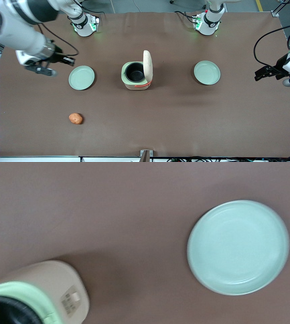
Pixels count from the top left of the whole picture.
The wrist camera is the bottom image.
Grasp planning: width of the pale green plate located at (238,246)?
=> 8.2 inches
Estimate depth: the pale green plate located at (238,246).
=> 21.3 inches
